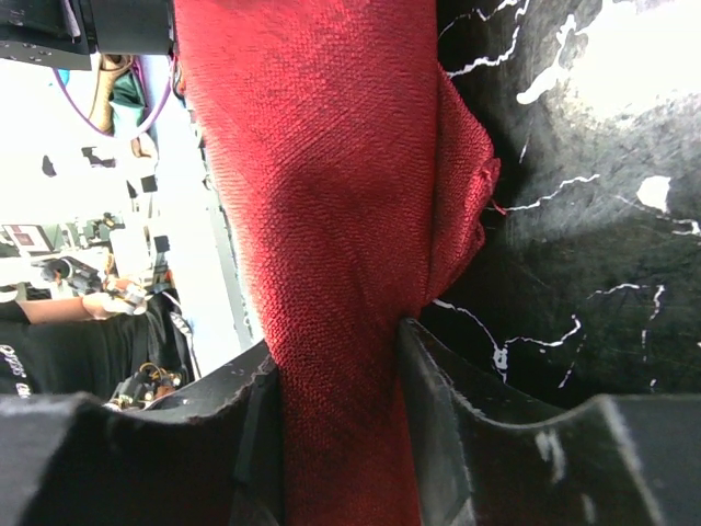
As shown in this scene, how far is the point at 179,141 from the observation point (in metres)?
0.467

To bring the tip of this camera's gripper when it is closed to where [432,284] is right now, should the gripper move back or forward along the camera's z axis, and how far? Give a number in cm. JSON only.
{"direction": "back", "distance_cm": 2.8}

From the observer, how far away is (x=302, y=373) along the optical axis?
0.347ft

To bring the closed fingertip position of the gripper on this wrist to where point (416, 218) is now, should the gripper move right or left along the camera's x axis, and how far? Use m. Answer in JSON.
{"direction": "right", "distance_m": 0.017}

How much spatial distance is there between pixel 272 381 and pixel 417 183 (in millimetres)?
57

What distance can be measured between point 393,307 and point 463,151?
1.74 inches

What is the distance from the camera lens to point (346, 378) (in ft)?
0.364

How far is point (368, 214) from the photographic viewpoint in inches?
4.09

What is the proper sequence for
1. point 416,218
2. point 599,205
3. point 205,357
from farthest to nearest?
point 205,357 > point 416,218 > point 599,205

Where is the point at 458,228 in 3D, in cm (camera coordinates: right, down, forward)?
(2.6, -1.0, 10.8)

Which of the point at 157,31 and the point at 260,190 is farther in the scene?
the point at 157,31

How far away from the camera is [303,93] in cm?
9.4

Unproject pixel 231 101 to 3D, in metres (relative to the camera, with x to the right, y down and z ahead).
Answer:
(-0.028, -0.038, 0.097)

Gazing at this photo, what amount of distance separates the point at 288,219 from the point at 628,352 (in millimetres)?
76

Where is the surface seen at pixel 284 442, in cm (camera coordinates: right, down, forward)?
(-1.7, 4.1, 10.2)

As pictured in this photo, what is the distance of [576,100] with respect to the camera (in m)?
0.084

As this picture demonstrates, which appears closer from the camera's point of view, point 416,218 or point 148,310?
point 416,218

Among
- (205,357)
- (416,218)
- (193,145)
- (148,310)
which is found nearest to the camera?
(416,218)

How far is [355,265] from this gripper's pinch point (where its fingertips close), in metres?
0.046

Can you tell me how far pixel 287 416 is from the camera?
102 mm

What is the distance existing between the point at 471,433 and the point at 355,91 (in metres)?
0.074

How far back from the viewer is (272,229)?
9.7 cm

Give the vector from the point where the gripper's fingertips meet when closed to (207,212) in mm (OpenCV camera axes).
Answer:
(-137, -72, 254)

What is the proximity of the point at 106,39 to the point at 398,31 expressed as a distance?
29.7cm

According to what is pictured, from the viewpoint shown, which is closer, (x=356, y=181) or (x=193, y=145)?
(x=356, y=181)

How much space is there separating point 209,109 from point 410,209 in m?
0.053

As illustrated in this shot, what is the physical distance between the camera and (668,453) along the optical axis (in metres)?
0.031
